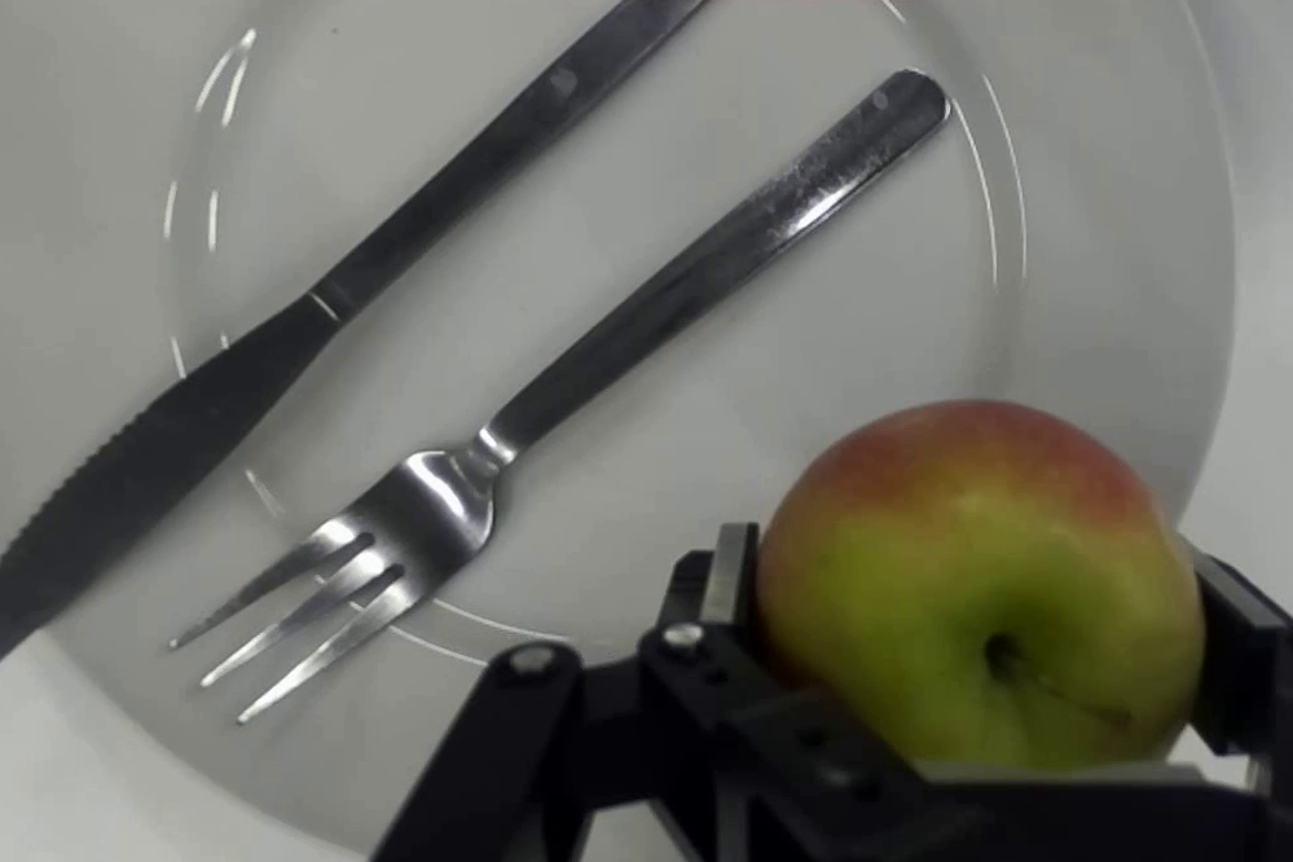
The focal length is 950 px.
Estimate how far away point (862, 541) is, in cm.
12.9
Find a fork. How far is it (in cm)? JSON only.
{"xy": [676, 299], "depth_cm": 21.0}
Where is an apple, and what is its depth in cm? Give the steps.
Location: (973, 576)
Edges: (759, 586), (1196, 586)
Apparent span = 1196 - 759 = 437 px
Actual span ≈ 6.1 cm
Distance from the camera = focal length · actual span / apparent span = 950 · 6.1 / 437 = 13.3 cm
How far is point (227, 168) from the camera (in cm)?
20.4
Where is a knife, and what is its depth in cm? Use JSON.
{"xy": [390, 246], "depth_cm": 20.4}
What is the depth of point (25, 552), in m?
0.195
